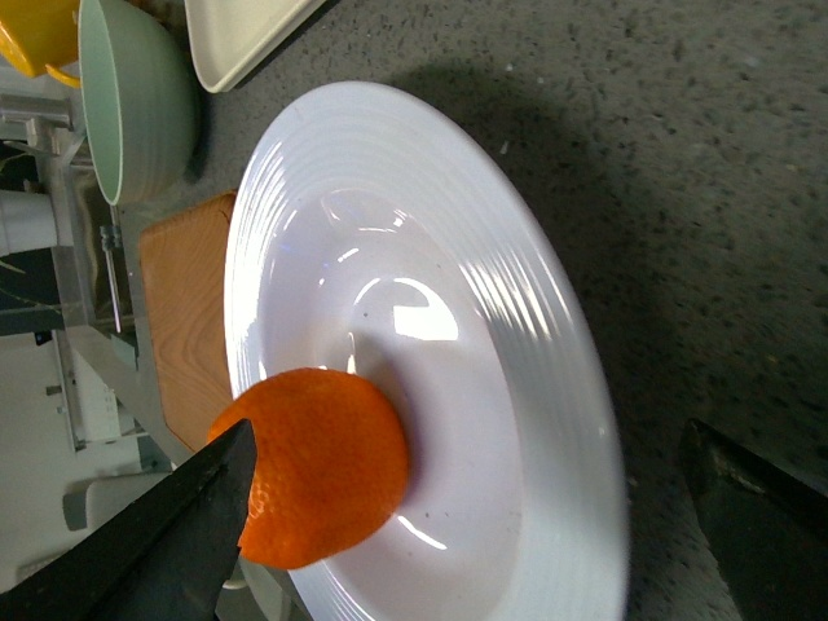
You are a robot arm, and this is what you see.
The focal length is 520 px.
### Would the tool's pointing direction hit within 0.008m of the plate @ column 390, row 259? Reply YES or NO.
NO

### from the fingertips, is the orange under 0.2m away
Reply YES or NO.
YES

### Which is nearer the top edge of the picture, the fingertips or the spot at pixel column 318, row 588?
The fingertips are closer to the top edge than the spot at pixel column 318, row 588.

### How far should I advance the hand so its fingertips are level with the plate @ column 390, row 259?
The plate @ column 390, row 259: 0.099m.

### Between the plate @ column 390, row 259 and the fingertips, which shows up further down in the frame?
In the frame, the fingertips appear further down.

